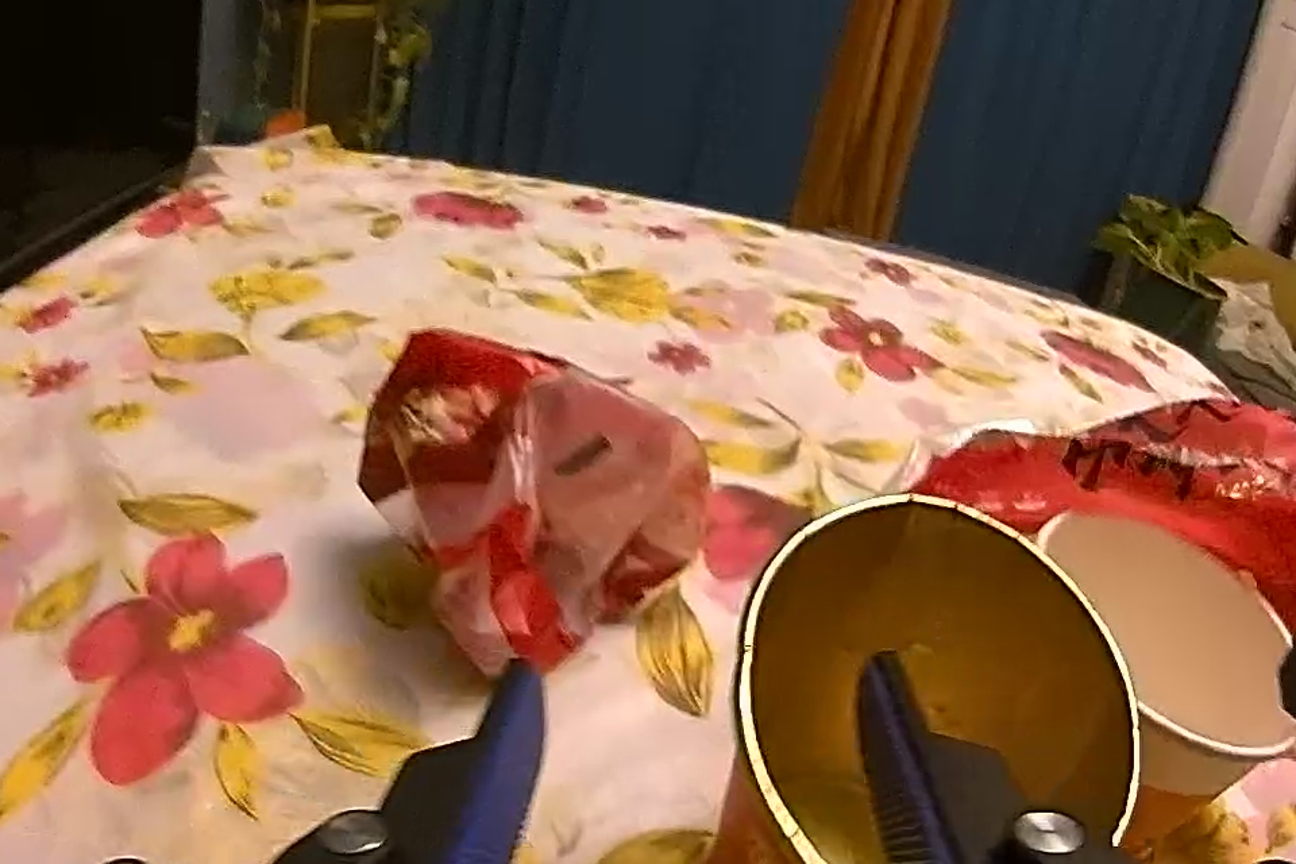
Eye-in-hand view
Query: Find the true width of the red foil wrapper seen at (551, 497).
A: 22.7 cm
B: 42.6 cm
C: 6.5 cm
D: 12.1 cm
Result: C
Query: How much is the distance from the gold-lined paper cup seen at (1017, 667) to the potted plant seen at (1158, 247)?
A: 77.0 cm
B: 44.2 cm
C: 25.4 cm
D: 134.0 cm
Result: D
Query: Actual length of the red foil wrapper seen at (551, 497), please.
A: 19.8 cm
B: 41.8 cm
C: 9.4 cm
Result: C
